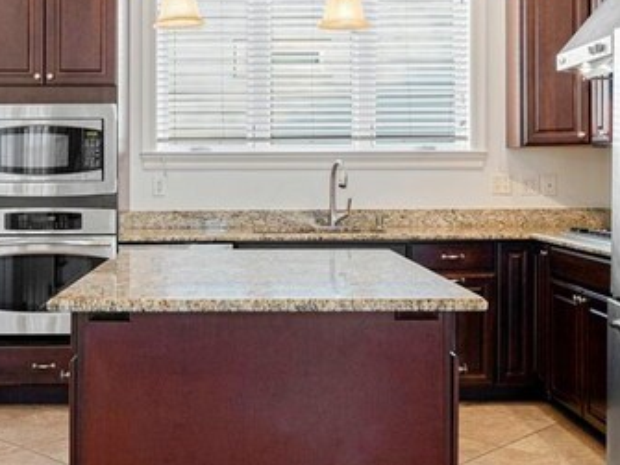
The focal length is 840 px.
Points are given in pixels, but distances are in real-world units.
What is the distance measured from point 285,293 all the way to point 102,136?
230cm

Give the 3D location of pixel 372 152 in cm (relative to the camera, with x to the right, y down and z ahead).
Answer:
(36, -47, 498)

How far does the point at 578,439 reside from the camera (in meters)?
3.94

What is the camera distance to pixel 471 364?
446 centimetres

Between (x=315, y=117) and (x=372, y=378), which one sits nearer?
(x=372, y=378)

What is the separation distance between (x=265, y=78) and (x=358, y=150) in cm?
69

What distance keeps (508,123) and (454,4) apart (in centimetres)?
77

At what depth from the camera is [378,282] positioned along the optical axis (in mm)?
2431

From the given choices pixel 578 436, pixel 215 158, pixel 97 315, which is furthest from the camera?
pixel 215 158

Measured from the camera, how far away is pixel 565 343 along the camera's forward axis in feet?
13.5

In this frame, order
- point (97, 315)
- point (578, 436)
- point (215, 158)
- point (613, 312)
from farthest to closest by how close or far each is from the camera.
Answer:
point (215, 158) > point (578, 436) > point (613, 312) > point (97, 315)

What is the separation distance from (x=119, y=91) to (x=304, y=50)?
1.23 metres

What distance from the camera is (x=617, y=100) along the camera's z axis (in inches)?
119

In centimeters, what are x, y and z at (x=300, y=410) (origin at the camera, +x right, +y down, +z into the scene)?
(-3, 47, 225)

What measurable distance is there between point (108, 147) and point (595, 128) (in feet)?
8.16

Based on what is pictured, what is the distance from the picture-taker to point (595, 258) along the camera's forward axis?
3773mm

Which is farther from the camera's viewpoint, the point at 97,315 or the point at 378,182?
the point at 378,182

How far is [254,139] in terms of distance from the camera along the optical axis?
496 cm

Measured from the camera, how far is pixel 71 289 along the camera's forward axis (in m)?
2.21

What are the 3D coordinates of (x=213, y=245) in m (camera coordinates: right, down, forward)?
(-0.49, 0.07, 4.24)

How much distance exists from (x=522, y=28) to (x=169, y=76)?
1989 millimetres

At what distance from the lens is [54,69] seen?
4155mm

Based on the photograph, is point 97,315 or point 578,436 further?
point 578,436
